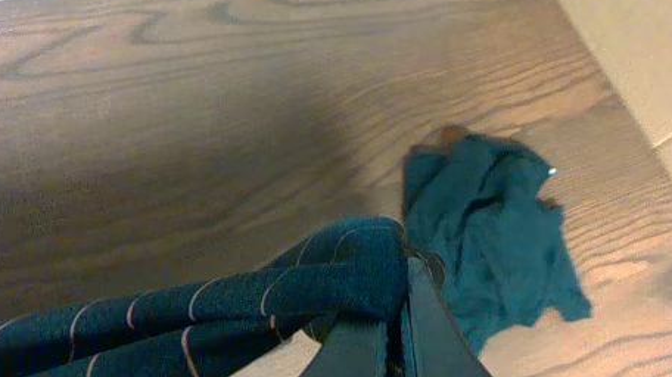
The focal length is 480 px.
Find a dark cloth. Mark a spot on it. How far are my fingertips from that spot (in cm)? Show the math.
Where the fingertips would meet: at (388, 298), depth ≈ 9.5 cm
Dark cloth: at (479, 221), depth ≈ 44.5 cm
Ahead = object depth − fingertip depth = 44.5 − 9.5 = 35.0 cm
Right of the fingertips ≈ 8.4 cm
Down from the fingertips ≈ 5.7 cm
Total distance = √(ahead² + right² + down²) = √(35.0² + 8.4² + 5.7²) = 36.4 cm
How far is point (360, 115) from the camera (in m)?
0.553
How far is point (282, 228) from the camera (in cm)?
48.4
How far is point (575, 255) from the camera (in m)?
0.515
